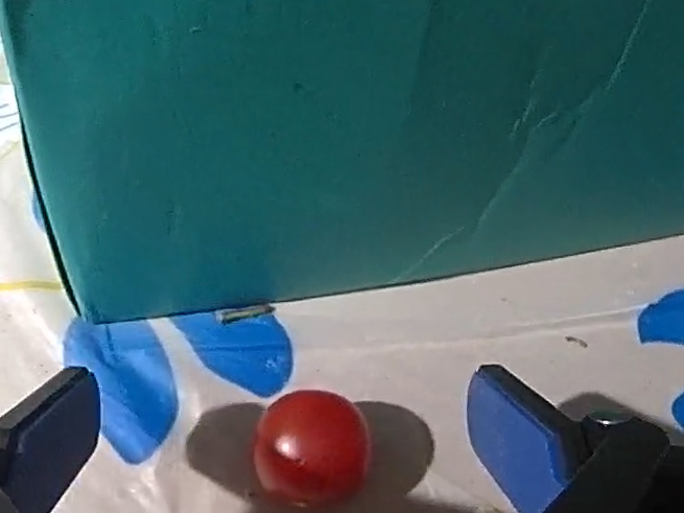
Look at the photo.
Given a 2.5 in finger opening, is the small red tomato at [312, 448] narrow enough?
Options: Yes | No
Yes
Which way, left or right, should the small red tomato at [312, 448] be dragged across the image to reach the teal box at [435, 107]?
Options: right | left
right
Answer down or up: on screen, which way is the teal box at [435, 107] from the small red tomato at [312, 448]?
Options: up | down
up
